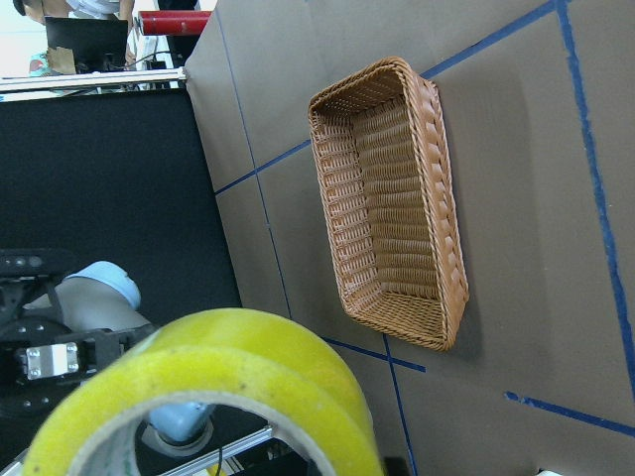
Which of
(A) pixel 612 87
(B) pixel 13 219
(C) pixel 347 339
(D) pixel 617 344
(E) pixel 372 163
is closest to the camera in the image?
(A) pixel 612 87

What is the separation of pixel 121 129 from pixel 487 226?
118.7 cm

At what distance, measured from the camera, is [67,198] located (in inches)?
50.83

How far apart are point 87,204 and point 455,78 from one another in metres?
1.146

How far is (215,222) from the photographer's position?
147.2 centimetres

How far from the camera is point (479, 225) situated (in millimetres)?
531

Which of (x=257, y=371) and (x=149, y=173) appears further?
(x=149, y=173)

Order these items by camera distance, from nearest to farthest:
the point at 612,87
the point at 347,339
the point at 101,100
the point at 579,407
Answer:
1. the point at 612,87
2. the point at 579,407
3. the point at 347,339
4. the point at 101,100

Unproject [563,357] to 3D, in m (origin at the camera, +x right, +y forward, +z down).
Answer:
(0.253, 0.474, 0.125)

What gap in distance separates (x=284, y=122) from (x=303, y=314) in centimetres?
43.2

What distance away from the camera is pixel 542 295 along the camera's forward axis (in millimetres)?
478

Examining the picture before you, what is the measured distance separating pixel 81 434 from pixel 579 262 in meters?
0.444

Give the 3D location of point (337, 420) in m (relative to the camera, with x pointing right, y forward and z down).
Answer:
(0.005, 0.112, 0.045)

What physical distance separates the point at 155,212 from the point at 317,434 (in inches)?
54.39

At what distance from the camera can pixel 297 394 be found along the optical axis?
111mm

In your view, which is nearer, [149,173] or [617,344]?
[617,344]

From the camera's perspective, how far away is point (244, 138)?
1.118 metres

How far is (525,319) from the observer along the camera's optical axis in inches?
19.86

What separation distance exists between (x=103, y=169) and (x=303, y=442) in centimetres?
139.8

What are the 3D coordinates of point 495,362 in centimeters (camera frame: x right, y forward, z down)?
(21.5, 55.8, 15.3)

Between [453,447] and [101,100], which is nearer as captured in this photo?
[453,447]

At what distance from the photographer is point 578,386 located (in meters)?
0.465

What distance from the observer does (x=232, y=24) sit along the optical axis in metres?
1.025
